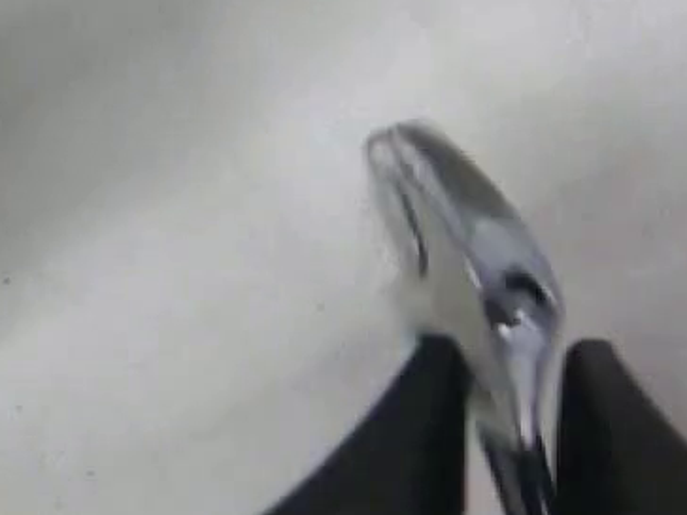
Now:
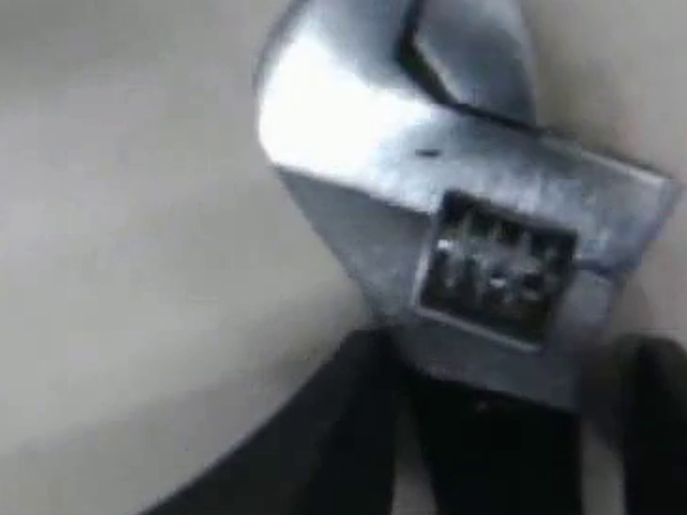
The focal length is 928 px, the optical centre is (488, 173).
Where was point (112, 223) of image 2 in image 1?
[146, 299]
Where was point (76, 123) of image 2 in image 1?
[121, 245]
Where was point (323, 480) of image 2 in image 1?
on the gripper
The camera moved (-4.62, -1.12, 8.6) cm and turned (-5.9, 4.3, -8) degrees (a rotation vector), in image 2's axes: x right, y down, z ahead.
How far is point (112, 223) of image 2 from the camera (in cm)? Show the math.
Same point in image 1: (146, 299)
Lens distortion: small
Without the rotation = (146, 299) rotated by (5.9, -4.3, 8) degrees = (59, 151)
Parallax in y = 151 - 223 = -72 px
Pixels from centre = 151 - 173 = -22 px
Depth = (focal length * move down - pixels from centre * move ahead) / parallax = (928 * (-1.12) - (-22) * 8.6) / (-72) = (-1039.36 - (-189.2)) / (-72) = -850.16 / (-72) = 11.8 cm
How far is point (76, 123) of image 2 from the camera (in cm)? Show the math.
Same point in image 1: (121, 245)
Lens distortion: small
Without the rotation = (121, 245) rotated by (5.9, -4.3, 8) degrees = (38, 92)
Parallax in x = 38 - 76 = -38 px
Pixels from centre = 38 - 488 = -450 px
Depth = (focal length * move right - pixels from centre * move ahead) / parallax = (928 * (-4.62) - (-450) * 8.6) / (-38) = (-4287.36 - (-3870)) / (-38) = -417.36 / (-38) = 11.0 cm
